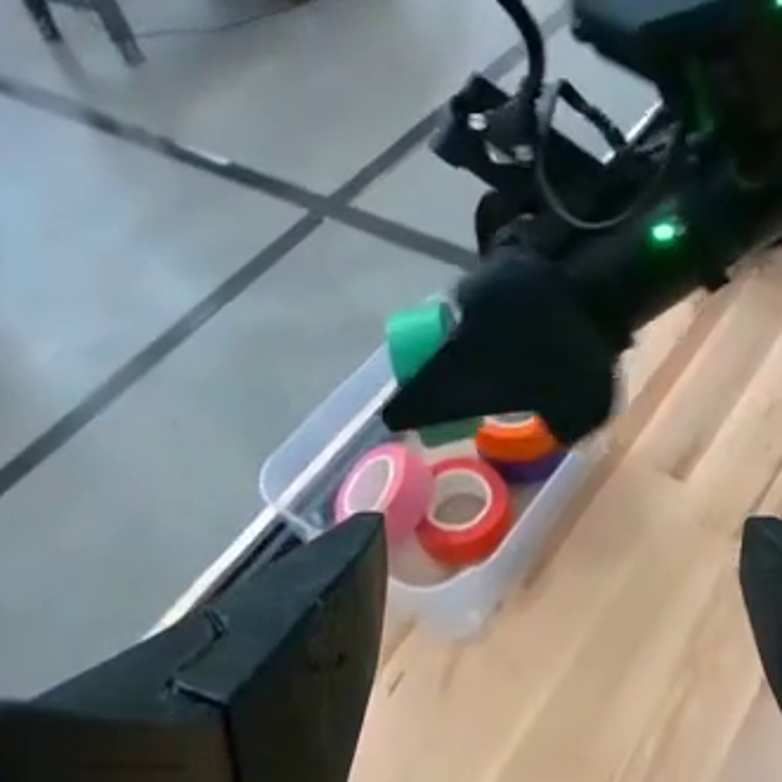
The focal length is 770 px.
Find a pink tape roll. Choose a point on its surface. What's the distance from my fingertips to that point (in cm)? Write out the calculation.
Where the fingertips would meet: pixel (572, 566), depth ≈ 11.0 cm
Pink tape roll: pixel (388, 483), depth ≈ 45.7 cm
Ahead = object depth - fingertip depth = 45.7 - 11.0 = 34.7 cm
Right of the fingertips ≈ -7.7 cm
Down from the fingertips ≈ 1.1 cm
Total distance = sqrt(ahead^2 + right^2 + down^2) = sqrt(34.7^2 + (-7.7)^2 + 1.1^2) = 35.6 cm
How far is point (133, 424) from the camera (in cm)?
176.9
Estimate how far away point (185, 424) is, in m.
1.746
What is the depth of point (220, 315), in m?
1.982
